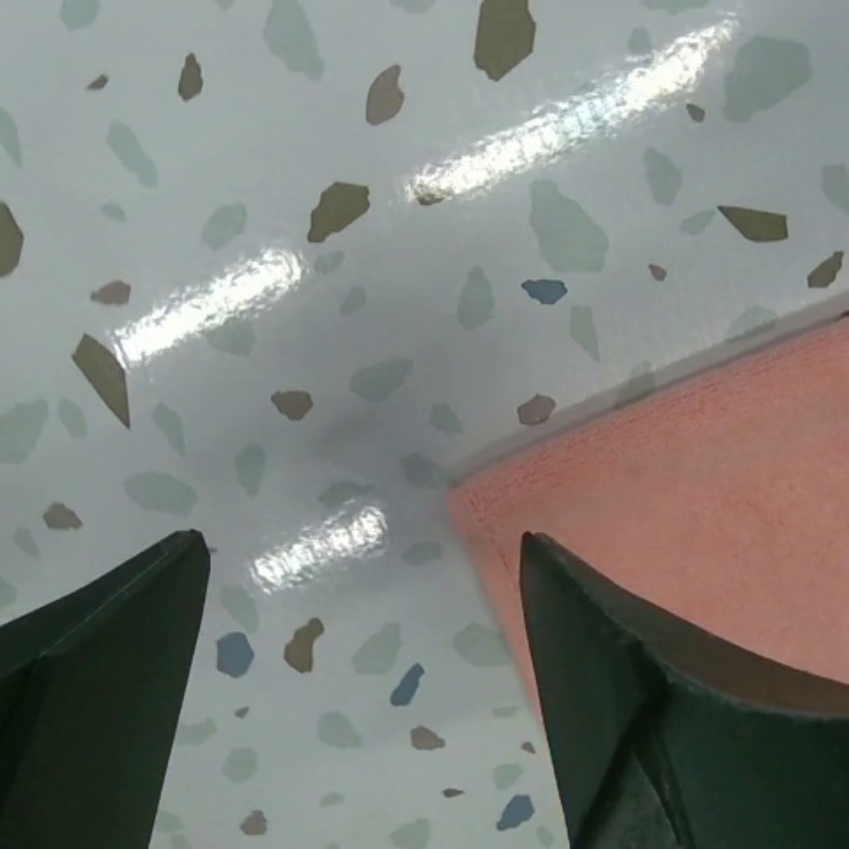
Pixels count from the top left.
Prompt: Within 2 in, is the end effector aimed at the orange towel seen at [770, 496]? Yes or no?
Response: No

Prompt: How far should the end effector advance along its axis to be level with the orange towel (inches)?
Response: 1.2

